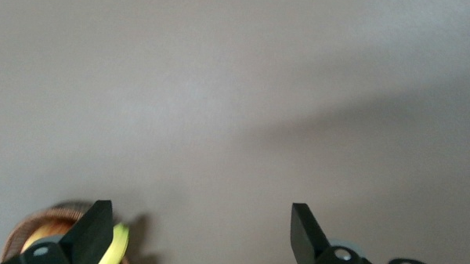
Q1. Tell me whether the jaws would still fall short of the banana near <108, 263> once pushed 400 millimeters along their axis. Write 1 for yes and 0 for no.
A1. 0

Q2. The gripper must shift which way to line up with the banana near <108, 263>, left or right?
A2. Left

Q3. From the gripper's perspective, how far above or below its aim is the banana near <108, 263>?
A3. Down: 155 millimeters

